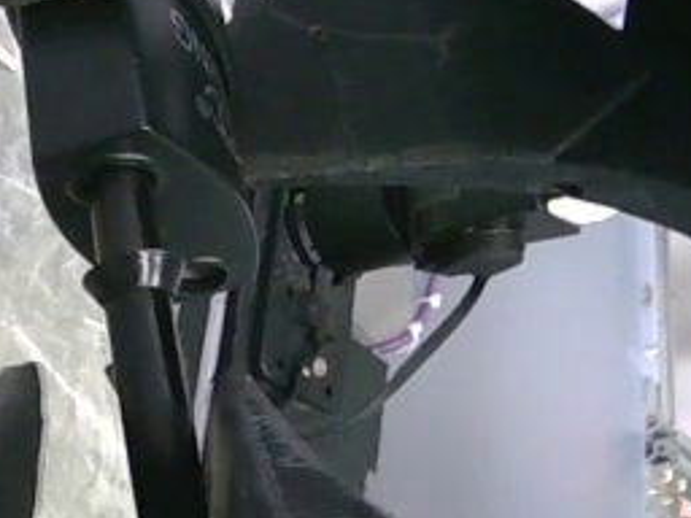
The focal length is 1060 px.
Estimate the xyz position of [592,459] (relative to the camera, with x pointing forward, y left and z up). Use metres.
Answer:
(0.827, -0.181, -0.151)

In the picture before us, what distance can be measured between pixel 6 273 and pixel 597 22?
0.290 m

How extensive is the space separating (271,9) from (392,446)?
1.453 feet

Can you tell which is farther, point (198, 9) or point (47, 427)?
point (47, 427)

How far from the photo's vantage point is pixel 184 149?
0.133 meters

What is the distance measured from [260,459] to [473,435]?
595 millimetres

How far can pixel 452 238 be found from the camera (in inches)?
19.63

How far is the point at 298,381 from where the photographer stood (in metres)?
0.534

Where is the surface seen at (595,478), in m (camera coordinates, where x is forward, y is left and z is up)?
(0.825, -0.182, -0.164)

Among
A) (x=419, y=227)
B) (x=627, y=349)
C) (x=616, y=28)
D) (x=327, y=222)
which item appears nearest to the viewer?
(x=616, y=28)

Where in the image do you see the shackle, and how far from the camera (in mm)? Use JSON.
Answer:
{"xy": [157, 427], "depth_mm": 115}

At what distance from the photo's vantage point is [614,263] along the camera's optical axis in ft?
3.100

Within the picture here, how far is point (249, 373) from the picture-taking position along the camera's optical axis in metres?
0.518

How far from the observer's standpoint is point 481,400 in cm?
70.3

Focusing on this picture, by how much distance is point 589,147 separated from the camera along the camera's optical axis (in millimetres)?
180

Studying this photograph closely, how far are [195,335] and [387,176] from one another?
0.324 m

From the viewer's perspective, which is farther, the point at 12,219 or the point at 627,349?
the point at 627,349

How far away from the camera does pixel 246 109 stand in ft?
0.614
